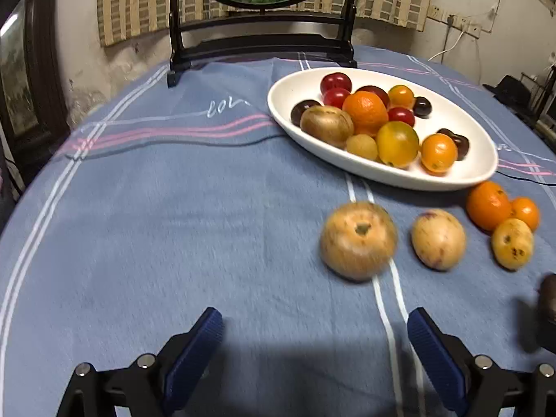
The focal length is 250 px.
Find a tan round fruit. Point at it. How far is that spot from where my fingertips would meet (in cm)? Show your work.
Where the fingertips would meet: pixel (313, 306), depth ≈ 13.1 cm
Tan round fruit: pixel (358, 243), depth ≈ 12.9 cm
Ahead = object depth − fingertip depth = 12.9 − 13.1 = -0.2 cm
Right of the fingertips ≈ 2.3 cm
Down from the fingertips ≈ -3.3 cm
Straight-line distance = √(ahead² + right² + down²) = √((-0.2)² + 2.3² + (-3.3)²) = 4.0 cm
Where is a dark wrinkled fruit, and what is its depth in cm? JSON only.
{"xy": [296, 113], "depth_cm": 21.5}
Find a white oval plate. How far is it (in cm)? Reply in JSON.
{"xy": [296, 88], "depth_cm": 26.2}
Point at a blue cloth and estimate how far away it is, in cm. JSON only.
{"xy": [185, 204], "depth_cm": 16.6}
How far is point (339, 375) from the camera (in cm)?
11.1
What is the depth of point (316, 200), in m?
0.18
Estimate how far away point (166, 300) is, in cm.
12.3
